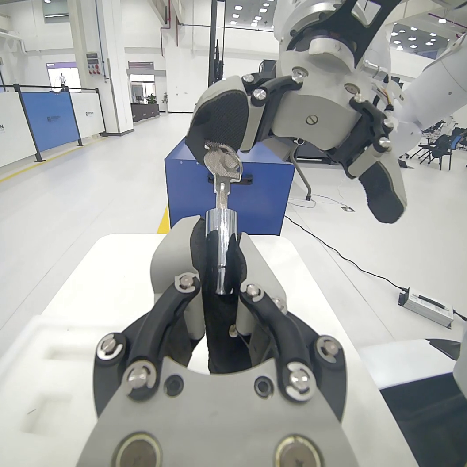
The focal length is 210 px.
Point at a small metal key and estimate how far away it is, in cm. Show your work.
Pixel: (223, 162)
Endpoints: (214, 176), (242, 168)
Size in the image = √((242 - 214)² + (176 - 168)²) = 29 px
Real size ≈ 2.1 cm
Depth = focal length · real size / size in the image = 210 · 2.1 / 29 = 15.2 cm
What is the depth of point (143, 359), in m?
0.063
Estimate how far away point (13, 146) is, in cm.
294.9
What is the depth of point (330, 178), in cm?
334.6
